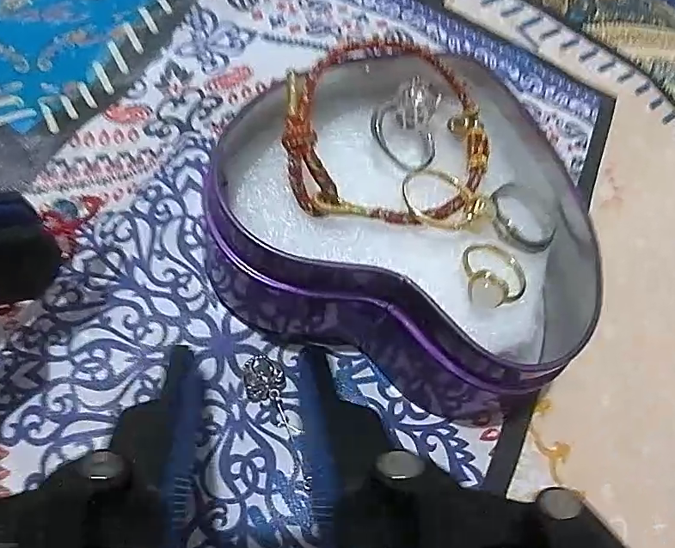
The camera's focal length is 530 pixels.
Q1. Guess how far the pale stone seen at (493, 272) is from the lens. Give it in millimeters. Leave out the unit.
A1. 132

Q2. Guess how far the small silver pendant seen at (259, 381) is from the lens. Give it in millimeters. Leave out the unit.
A2. 129

Q3. Guess how far the patchwork bedspread seen at (102, 302) is from the lens. Give it in millimeters. Leave out the unit.
A3. 132

Q4. Guess how far the surface at (468, 257) is from the lens. Give it in millimeters. Leave out the unit.
A4. 131

Q5. Guess how far the surface at (353, 161) is from the lens. Give it in millimeters. Leave out the unit.
A5. 133

Q6. Guess how far the surface at (273, 479) is from the lens. Give it in millimeters. Leave out the unit.
A6. 117

Q7. which one closer to camera, the surface at (498, 230) or the surface at (502, 21)?
A7. surface at (498, 230)

